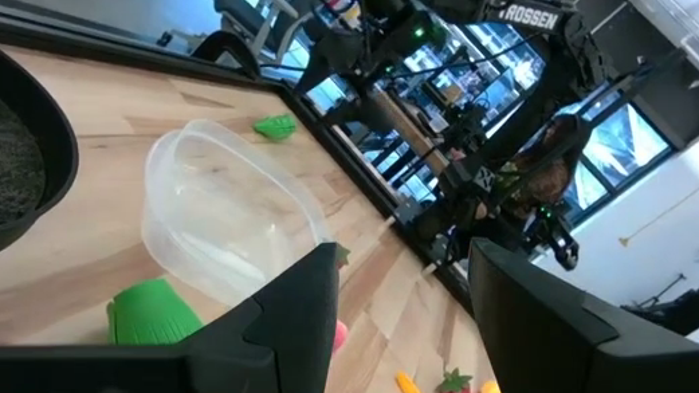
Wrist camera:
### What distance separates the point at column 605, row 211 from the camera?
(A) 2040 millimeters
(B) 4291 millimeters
B

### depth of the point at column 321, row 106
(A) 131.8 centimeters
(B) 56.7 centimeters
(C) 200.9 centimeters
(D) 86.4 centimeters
D

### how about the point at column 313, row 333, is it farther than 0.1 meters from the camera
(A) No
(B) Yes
A

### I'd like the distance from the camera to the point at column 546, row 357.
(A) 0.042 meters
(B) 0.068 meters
B

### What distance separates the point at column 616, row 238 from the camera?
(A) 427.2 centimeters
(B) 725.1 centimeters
A

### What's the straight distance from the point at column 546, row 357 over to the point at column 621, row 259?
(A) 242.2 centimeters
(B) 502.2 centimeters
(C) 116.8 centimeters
B

